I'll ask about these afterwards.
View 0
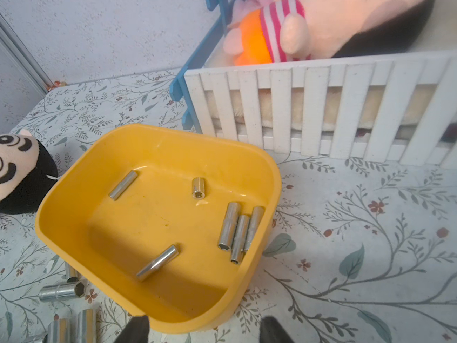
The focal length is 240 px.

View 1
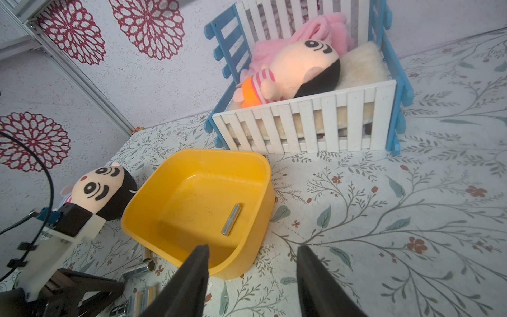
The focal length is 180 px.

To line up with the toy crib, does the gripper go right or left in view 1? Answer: Right.
